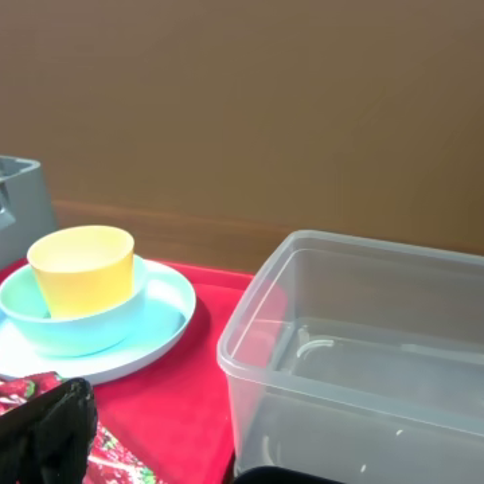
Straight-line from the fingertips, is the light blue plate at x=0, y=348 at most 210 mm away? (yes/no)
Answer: No.
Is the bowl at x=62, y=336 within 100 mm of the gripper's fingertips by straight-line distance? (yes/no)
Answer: No.
